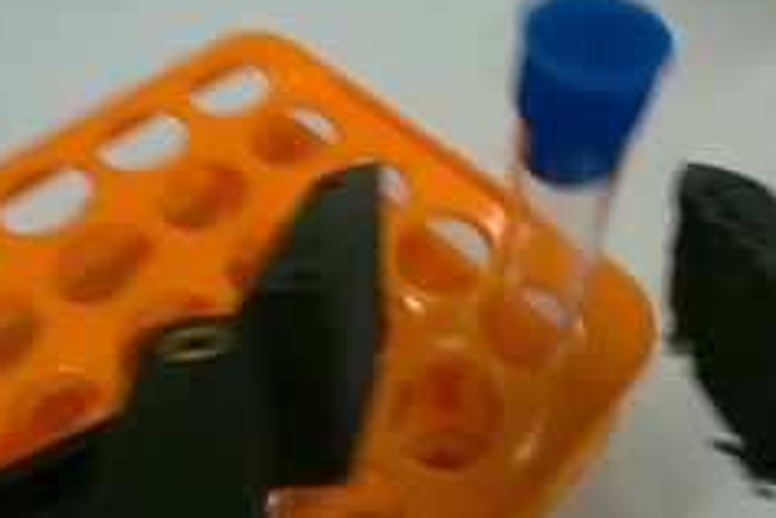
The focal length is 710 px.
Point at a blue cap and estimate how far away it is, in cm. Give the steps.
Position in the image: (597, 40)
Endpoints: (518, 81), (645, 95)
Span in the image = √((645 − 518)² + (95 − 81)²) = 128 px
Real span ≈ 1.3 cm
Distance = focal length × real span ÷ span in the image = 710 × 1.3 ÷ 128 = 7.2 cm
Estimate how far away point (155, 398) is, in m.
0.06
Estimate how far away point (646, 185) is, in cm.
21.0
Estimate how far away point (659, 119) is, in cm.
22.7
